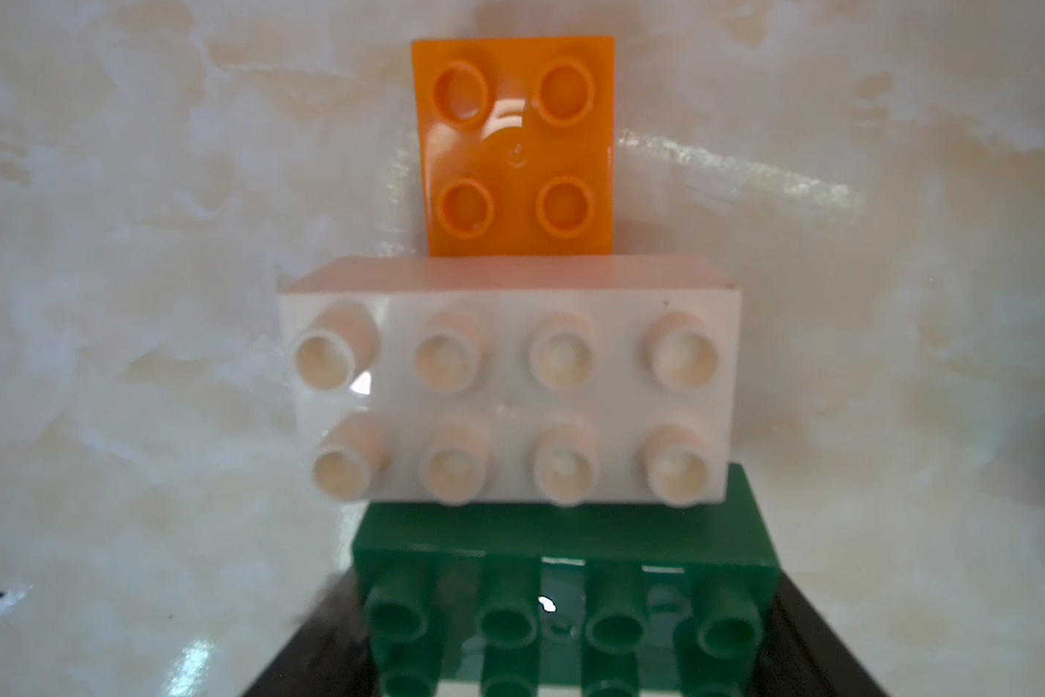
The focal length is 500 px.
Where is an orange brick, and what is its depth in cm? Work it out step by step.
Location: (514, 145)
Endpoints: (421, 147), (613, 145)
Span in the image = sqrt((613 - 421)**2 + (147 - 145)**2) = 192 px
True span ~ 3.0 cm
Distance from the camera = focal length * true span / span in the image = 500 * 3.0 / 192 = 7.8 cm
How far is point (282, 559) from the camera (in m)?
0.129
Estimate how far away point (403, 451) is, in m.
0.071
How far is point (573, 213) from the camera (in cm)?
7.9
